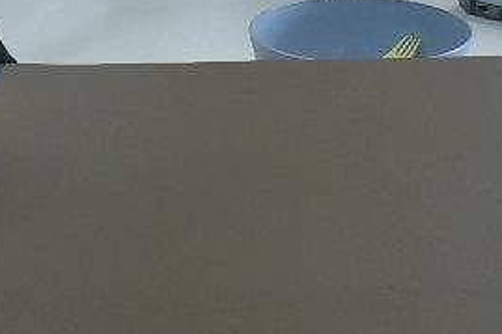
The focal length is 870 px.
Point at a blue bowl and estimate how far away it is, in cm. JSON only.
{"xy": [323, 27], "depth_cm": 82.7}
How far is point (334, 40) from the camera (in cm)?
83.0
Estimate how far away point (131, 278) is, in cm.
41.4
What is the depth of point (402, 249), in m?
0.435
